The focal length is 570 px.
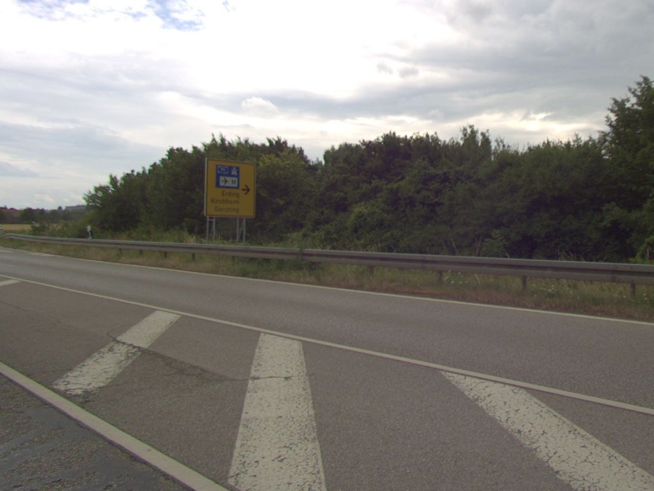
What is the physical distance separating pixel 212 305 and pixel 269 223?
21.1 meters

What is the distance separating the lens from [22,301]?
38.8 feet

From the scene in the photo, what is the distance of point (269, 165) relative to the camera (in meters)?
32.1

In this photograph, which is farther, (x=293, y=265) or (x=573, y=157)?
(x=573, y=157)

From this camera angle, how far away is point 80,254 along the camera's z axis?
25992 mm

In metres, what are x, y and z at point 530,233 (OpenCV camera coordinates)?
(7.46, -0.40, 20.01)

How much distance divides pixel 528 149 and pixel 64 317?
22.4m

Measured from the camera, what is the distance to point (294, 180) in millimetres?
32732

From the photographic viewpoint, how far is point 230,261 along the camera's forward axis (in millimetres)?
17918

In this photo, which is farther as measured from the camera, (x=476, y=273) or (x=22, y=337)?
(x=476, y=273)

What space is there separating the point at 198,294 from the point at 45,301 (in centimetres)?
279

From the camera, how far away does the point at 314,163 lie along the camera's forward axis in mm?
38816

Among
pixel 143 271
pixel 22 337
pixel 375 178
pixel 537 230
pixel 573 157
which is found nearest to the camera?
pixel 22 337

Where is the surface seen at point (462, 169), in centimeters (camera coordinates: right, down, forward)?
(612, -330, 2482)

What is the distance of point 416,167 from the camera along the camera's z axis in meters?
27.0

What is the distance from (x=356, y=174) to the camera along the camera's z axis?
102 ft

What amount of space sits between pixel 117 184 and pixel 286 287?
3450cm

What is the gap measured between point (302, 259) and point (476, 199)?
35.3 feet

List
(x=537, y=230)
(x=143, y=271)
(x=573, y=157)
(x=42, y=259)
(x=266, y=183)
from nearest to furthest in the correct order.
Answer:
(x=143, y=271)
(x=537, y=230)
(x=573, y=157)
(x=42, y=259)
(x=266, y=183)

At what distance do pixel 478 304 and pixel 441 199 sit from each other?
15076 mm

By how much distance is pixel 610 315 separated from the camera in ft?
26.6

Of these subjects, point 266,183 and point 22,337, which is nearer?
point 22,337

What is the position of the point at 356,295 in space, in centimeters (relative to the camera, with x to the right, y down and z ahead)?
(61, 97, 1147)
